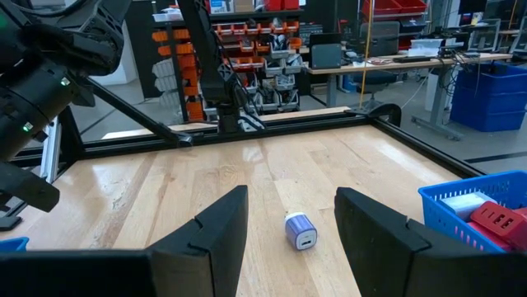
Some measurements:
Quick one: lateral offset from the jaws to the red plug block at x=506, y=223?
(a) left: 224mm
(b) right: 224mm

b

Say whether I should move up or down, in my camera's view, to point at the red plug block at x=506, y=223.
(a) up
(b) down

b

